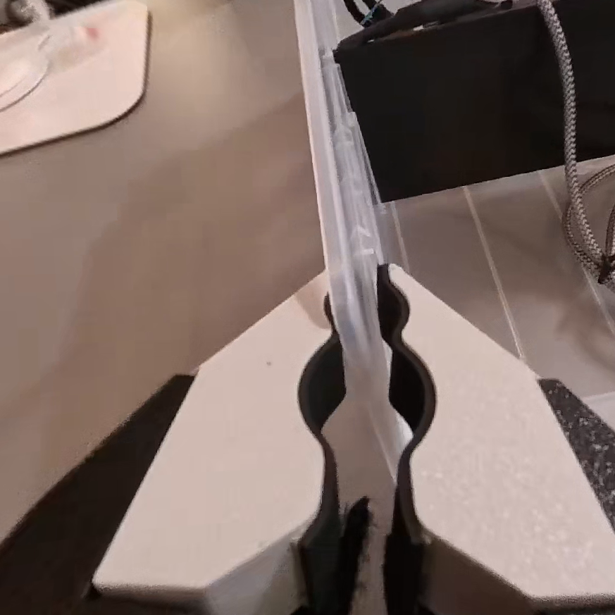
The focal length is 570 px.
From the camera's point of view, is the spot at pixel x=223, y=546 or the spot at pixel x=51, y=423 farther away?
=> The spot at pixel x=51, y=423
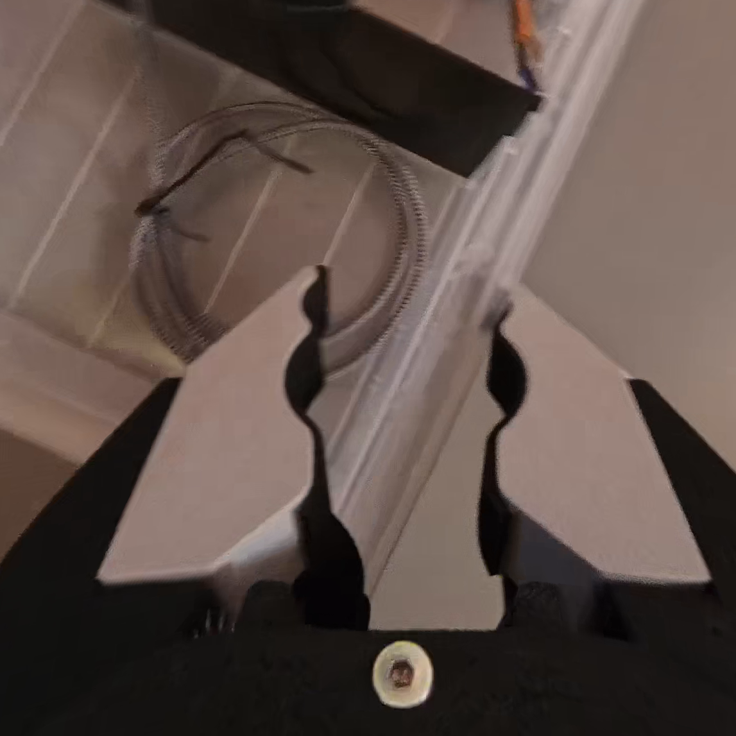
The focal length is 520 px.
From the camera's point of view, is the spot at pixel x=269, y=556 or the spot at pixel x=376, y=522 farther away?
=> The spot at pixel x=376, y=522
